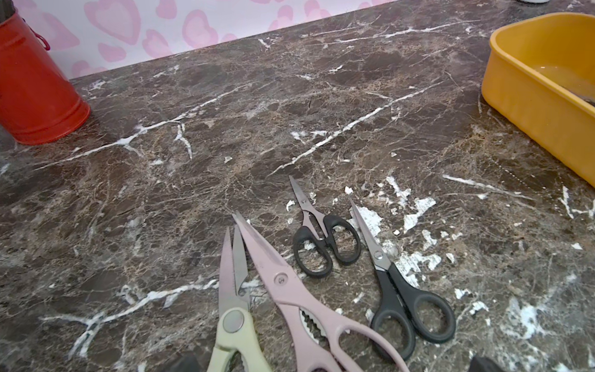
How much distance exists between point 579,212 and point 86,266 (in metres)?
0.45

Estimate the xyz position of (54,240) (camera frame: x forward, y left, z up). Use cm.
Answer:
(30.1, 22.9, -5.0)

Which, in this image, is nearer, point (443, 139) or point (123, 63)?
point (443, 139)

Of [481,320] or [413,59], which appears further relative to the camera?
[413,59]

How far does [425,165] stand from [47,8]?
580 mm

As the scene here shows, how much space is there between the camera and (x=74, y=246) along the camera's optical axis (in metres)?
0.29

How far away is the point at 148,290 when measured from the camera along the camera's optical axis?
25.1cm

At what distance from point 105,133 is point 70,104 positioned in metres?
0.06

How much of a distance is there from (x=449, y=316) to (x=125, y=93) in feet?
1.65

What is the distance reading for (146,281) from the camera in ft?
0.84

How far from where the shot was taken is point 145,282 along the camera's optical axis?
0.26m

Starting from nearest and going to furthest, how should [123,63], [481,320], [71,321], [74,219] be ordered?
[481,320]
[71,321]
[74,219]
[123,63]

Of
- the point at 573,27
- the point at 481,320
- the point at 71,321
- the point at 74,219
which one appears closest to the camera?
the point at 481,320

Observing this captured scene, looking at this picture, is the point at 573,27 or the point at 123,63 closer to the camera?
the point at 573,27

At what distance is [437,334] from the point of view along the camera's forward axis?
192mm

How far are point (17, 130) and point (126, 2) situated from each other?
0.25m

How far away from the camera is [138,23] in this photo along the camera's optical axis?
1.735 feet

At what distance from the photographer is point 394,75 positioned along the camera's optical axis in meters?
0.41

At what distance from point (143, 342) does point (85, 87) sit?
1.375 feet

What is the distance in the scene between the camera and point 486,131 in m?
0.32

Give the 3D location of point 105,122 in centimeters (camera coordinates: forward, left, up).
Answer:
(42.1, 25.0, 7.6)

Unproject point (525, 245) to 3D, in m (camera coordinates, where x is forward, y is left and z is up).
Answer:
(0.223, -0.199, -0.048)

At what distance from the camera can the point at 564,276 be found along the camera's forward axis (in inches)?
7.91
